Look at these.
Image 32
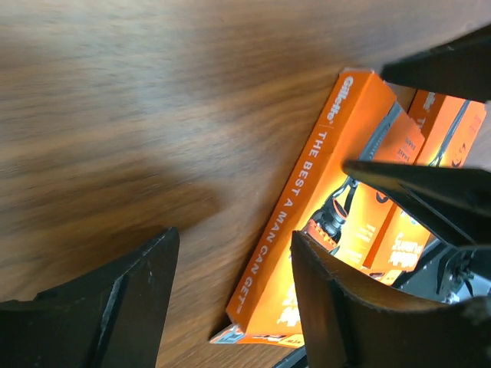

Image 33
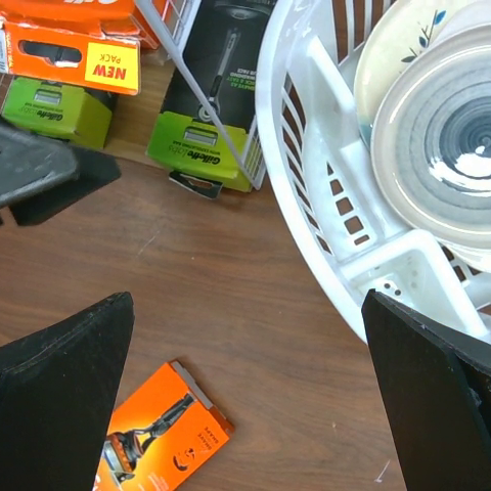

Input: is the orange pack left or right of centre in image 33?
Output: Left.
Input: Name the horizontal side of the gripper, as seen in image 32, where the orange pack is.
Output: Right.
